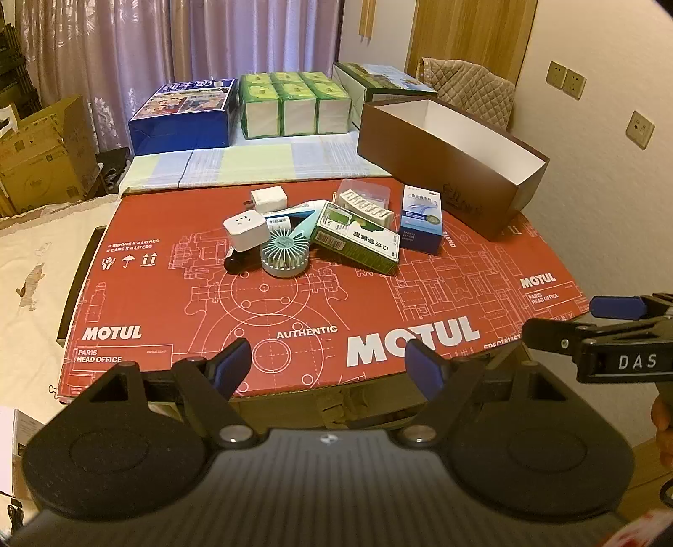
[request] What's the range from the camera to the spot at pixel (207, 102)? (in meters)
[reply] 0.580 meters.
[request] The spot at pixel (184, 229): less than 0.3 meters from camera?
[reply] Nope.
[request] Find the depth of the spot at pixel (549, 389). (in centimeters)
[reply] 6.9 centimeters.
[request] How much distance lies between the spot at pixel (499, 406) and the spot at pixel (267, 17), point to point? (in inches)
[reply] 67.9 inches.
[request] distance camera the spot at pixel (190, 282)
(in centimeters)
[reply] 37.4 centimeters.
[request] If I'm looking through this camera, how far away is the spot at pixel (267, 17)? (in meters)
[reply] 1.169 meters.
